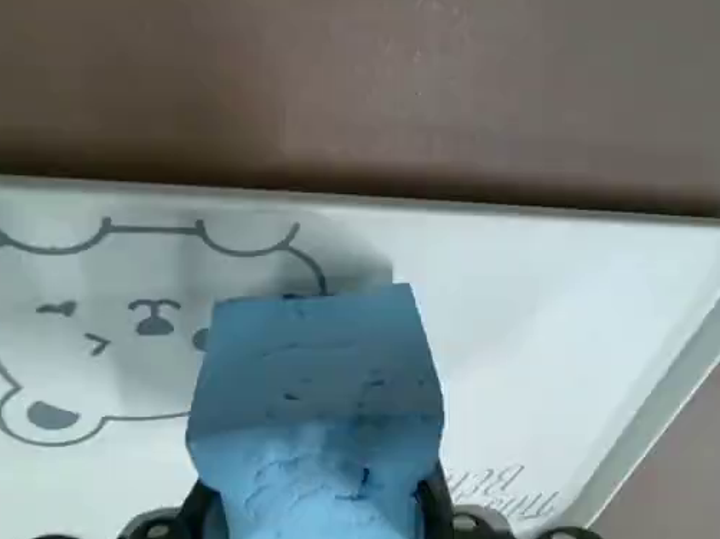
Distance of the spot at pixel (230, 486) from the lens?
The camera is 12.5 centimeters from the spot at pixel (230, 486).
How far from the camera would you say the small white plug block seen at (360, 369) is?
I'd need a view that shows the small white plug block, and this one doesn't.
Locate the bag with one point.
I can't spot any bag.
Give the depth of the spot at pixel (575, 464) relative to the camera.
Roughly 28.5 centimeters.
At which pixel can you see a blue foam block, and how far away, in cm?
(316, 418), 12.1 centimeters
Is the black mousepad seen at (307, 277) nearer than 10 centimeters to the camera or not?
This photo doesn't show any black mousepad.
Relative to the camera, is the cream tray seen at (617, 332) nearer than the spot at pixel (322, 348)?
No.
